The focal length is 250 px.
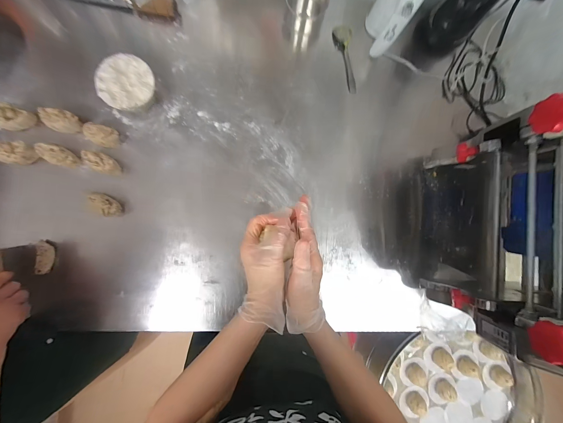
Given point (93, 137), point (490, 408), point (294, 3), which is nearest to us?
point (93, 137)

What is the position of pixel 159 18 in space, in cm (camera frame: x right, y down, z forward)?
(-27.4, -43.2, 55.2)

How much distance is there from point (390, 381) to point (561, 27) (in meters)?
0.986

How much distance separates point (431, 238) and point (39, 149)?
866 millimetres

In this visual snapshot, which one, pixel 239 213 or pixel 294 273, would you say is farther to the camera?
pixel 239 213

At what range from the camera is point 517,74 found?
58.8cm

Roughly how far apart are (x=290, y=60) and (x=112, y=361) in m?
0.971

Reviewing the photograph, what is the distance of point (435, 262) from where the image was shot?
0.596 m

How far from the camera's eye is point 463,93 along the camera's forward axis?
2.033ft

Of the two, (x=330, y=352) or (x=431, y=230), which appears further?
(x=431, y=230)

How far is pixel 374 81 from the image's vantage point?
756 mm

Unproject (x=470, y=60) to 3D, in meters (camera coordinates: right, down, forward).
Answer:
(0.459, -0.366, 0.596)

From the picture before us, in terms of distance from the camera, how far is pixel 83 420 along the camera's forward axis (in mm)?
1196

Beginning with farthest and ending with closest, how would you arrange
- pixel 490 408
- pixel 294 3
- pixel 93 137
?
pixel 490 408 → pixel 294 3 → pixel 93 137

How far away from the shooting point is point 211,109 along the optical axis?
561 millimetres

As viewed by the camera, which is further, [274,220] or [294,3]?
[294,3]

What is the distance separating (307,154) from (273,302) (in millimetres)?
372

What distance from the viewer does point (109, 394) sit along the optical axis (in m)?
1.243

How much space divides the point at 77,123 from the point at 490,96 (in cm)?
99.1

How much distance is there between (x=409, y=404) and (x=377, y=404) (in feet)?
2.016

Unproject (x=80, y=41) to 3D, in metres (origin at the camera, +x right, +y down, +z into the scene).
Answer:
(-0.541, -0.458, 0.663)

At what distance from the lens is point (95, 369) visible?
63.7cm

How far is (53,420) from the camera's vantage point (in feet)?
3.741
